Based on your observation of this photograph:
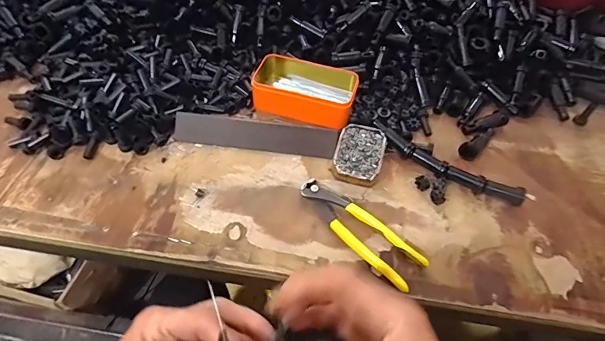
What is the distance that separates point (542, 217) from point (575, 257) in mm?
56

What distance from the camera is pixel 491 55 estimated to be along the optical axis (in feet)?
1.848

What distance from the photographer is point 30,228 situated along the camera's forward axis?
1.384 ft

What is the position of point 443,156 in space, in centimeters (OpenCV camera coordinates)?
(19.1, -1.9, 50.7)

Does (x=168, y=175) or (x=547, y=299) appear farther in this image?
(x=168, y=175)

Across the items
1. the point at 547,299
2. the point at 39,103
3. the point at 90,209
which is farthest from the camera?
the point at 39,103

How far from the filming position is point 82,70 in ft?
1.727

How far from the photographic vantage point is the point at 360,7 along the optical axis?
60.0cm

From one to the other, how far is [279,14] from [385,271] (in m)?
0.432

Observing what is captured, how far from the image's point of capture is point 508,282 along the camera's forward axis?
0.408 metres

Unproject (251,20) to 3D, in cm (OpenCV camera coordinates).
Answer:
(-8.3, -24.5, 61.3)

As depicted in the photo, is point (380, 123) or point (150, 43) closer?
point (380, 123)

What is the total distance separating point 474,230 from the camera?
0.445 meters

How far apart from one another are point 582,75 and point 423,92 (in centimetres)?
26.6

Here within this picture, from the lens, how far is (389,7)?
58.2 centimetres

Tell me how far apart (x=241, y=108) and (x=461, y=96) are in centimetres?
33.3

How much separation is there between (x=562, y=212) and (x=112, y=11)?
27.53 inches

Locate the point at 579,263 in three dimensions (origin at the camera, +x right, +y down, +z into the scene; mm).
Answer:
(312, 105, 422)

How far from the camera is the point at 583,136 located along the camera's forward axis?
53.7 cm

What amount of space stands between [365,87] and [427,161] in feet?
0.488

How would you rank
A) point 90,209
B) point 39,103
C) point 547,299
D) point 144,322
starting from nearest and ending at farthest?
1. point 144,322
2. point 547,299
3. point 90,209
4. point 39,103

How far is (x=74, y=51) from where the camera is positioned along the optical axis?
574mm

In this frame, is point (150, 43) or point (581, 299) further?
point (150, 43)
